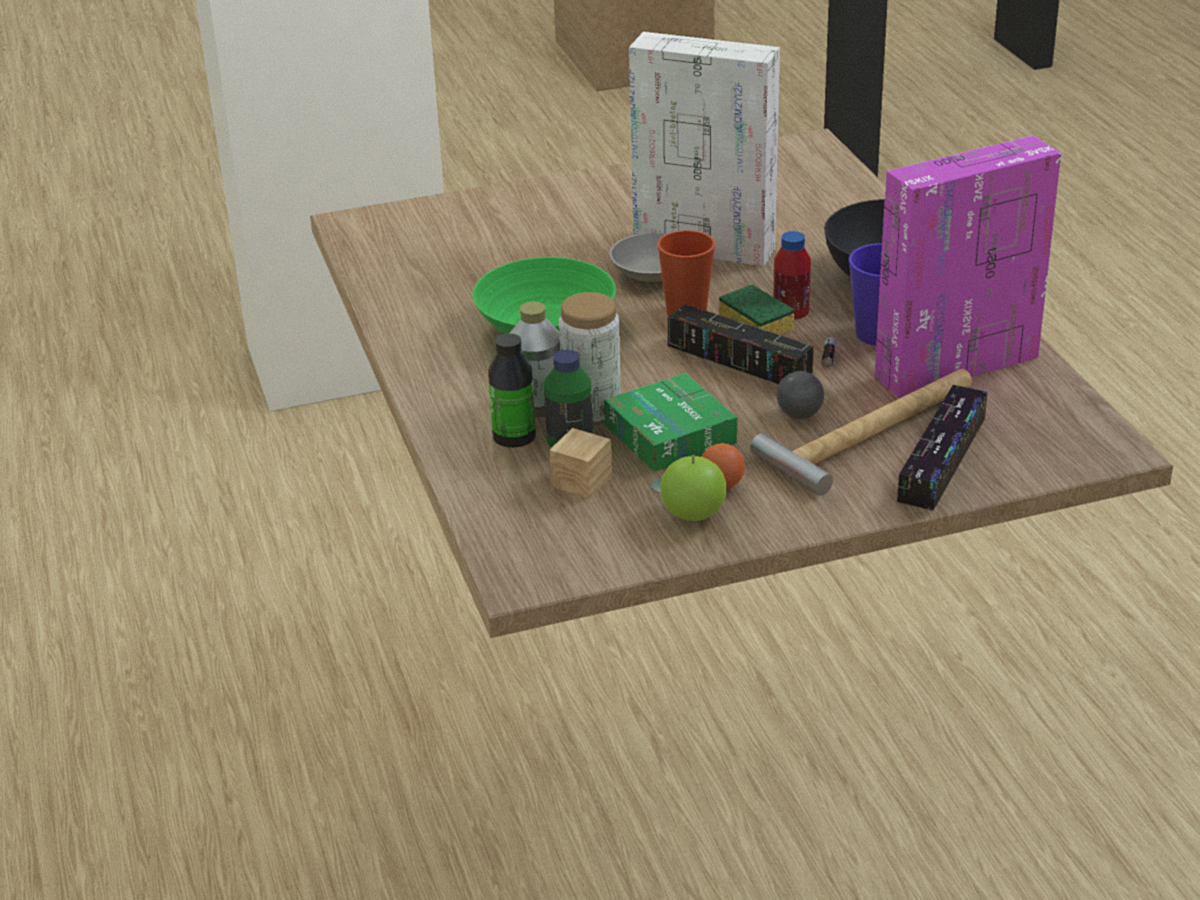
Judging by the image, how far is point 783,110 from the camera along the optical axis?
202.83 inches

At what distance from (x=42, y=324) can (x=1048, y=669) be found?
7.699ft

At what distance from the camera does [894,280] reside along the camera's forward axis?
228.4cm

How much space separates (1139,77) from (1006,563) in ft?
7.439

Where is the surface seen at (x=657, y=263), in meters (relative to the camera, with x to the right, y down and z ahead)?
(0.078, -0.254, 2.642)

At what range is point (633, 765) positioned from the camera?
308.4cm

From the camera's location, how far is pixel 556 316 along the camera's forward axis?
2.530 meters

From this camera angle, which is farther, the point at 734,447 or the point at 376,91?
the point at 376,91

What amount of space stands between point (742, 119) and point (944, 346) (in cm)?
42.5

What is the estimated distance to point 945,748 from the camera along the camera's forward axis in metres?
3.096

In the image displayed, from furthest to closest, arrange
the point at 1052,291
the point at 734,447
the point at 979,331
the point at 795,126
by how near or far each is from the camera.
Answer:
the point at 795,126 → the point at 1052,291 → the point at 979,331 → the point at 734,447

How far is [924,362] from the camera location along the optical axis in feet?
7.668

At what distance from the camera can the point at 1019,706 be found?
3.173 m

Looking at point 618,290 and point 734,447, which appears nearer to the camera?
point 734,447

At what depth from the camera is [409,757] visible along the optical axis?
3.115m

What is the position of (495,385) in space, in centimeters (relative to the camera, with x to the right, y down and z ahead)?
(-12.1, -7.4, 224.3)

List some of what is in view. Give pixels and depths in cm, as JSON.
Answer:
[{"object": "box", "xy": [942, 447], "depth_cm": 218.8}]

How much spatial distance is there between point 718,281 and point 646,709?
0.884m
